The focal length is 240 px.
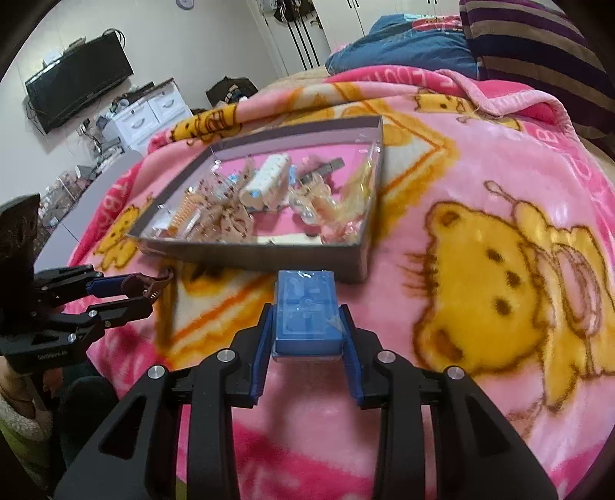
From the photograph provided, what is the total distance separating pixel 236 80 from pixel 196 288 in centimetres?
236.9

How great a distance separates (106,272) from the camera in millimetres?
289

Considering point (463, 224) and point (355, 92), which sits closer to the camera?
point (463, 224)

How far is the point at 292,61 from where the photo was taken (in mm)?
2426

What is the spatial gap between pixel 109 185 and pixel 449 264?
1.418 m

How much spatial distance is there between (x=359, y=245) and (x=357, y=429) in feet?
0.344

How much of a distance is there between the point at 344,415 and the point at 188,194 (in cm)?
29.4

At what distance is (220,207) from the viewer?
22.7 centimetres

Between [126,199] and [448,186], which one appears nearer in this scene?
[448,186]

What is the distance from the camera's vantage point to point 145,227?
281 mm

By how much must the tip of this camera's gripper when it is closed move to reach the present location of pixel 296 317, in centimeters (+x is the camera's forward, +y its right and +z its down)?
(-2.8, -0.5, -0.9)

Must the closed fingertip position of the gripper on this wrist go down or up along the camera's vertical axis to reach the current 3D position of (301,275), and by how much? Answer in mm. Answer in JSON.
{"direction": "up", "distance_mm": 26}

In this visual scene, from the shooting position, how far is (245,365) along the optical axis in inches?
3.00

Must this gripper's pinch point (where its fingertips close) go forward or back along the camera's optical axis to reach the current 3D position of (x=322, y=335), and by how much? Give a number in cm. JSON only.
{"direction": "back", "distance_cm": 3.4}

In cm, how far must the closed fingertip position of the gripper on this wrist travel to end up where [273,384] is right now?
5.0

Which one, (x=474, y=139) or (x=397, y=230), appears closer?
(x=397, y=230)

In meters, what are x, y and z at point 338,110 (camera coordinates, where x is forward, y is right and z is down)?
(0.393, 0.061, -0.277)

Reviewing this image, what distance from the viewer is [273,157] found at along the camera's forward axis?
0.781 feet

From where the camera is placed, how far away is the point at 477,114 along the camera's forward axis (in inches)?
10.57

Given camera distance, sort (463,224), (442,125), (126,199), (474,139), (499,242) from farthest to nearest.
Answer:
(126,199) → (442,125) → (474,139) → (463,224) → (499,242)

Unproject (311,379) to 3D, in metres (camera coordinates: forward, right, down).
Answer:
(0.126, 0.003, 0.075)

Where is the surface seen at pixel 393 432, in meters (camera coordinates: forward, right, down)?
(0.046, 0.023, 0.047)

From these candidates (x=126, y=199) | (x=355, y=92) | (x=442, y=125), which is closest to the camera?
(x=442, y=125)

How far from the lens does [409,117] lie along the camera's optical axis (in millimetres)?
305

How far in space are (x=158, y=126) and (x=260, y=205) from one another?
1494mm

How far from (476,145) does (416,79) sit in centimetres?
24.5

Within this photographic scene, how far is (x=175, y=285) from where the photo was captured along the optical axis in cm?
21.8
